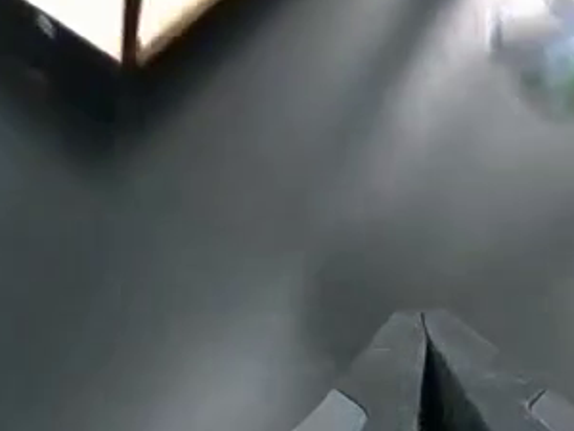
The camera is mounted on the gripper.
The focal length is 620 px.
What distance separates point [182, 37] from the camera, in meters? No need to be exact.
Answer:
0.33 meters.
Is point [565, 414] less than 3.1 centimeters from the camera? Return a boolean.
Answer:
False
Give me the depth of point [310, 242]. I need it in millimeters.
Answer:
292 millimeters.
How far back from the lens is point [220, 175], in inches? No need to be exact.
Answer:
12 inches.
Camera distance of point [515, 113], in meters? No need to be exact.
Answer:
0.38 meters.
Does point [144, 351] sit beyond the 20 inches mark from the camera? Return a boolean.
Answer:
False
